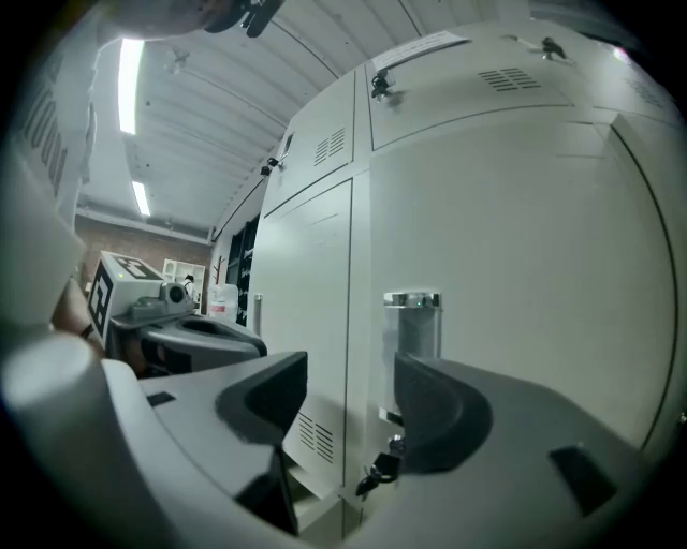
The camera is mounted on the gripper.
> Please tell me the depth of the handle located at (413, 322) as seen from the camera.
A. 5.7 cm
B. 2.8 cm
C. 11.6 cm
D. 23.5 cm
C
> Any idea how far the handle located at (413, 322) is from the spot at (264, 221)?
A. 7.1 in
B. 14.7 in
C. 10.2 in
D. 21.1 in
B
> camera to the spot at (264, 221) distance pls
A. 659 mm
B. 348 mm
B
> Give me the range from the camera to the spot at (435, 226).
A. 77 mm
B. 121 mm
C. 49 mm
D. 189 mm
B
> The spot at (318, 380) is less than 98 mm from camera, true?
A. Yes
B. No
B
